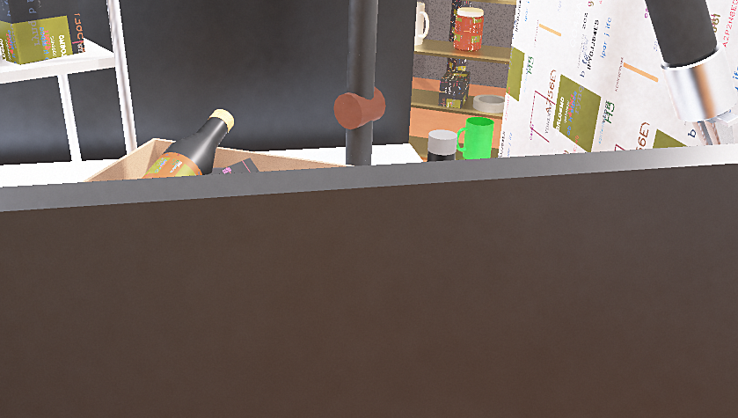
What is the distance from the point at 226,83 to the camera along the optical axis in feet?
4.13

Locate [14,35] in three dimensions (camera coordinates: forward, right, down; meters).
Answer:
(0.835, -0.429, -0.210)

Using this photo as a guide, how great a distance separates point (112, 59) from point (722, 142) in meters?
0.73

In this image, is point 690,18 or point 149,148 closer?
point 690,18

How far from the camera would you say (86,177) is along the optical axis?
1125mm

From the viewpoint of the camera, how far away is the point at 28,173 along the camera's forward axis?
1131mm

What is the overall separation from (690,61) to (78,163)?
0.95 m

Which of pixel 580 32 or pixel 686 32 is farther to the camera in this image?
pixel 580 32

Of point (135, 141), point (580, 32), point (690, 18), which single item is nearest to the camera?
point (690, 18)

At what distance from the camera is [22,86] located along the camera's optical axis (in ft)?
3.89

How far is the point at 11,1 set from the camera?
32.33 inches

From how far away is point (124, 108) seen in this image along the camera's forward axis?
0.93 meters

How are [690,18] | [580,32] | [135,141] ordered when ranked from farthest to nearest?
[580,32], [135,141], [690,18]

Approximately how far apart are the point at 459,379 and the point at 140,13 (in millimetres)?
1060

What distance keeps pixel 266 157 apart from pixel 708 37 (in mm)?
559

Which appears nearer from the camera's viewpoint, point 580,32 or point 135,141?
point 135,141

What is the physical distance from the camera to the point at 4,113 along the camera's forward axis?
119.8cm

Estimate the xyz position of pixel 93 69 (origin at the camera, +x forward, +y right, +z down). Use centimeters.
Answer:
(88.9, -35.5, -18.0)

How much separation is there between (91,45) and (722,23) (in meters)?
0.80

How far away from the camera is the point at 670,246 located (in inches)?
11.38

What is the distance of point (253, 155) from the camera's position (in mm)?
956

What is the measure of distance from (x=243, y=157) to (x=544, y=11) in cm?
58.6

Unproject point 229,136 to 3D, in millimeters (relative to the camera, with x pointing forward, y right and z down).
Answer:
(1306, -265, -136)
